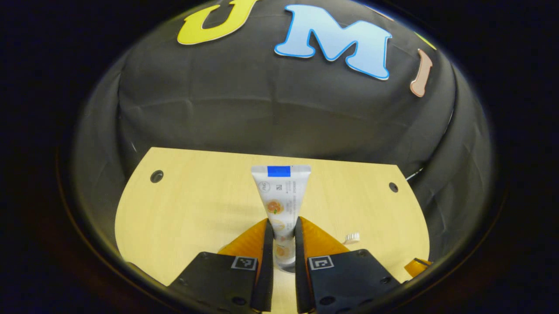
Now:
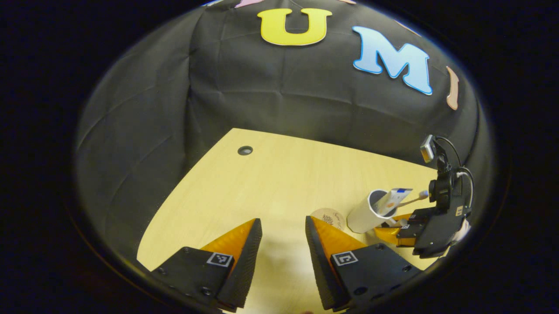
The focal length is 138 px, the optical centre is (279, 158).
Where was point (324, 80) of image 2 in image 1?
[235, 76]
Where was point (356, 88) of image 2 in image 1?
[277, 81]
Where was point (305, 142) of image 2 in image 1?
[219, 156]
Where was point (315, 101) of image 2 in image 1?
[227, 104]
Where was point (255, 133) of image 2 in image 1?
[169, 152]
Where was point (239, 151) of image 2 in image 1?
[152, 178]
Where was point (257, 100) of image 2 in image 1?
[169, 112]
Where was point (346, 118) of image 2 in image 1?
[268, 120]
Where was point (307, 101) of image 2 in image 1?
[218, 106]
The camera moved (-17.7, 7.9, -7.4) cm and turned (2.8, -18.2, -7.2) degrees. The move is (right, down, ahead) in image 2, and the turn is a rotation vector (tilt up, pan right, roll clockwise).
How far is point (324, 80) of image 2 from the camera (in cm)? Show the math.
Match in image 1: (235, 76)
Lens distortion: too large to triangulate
Estimated depth ≈ 48.5 cm
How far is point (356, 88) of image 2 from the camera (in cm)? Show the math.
Match in image 1: (277, 81)
Lens distortion: too large to triangulate
Estimated depth ≈ 45.9 cm
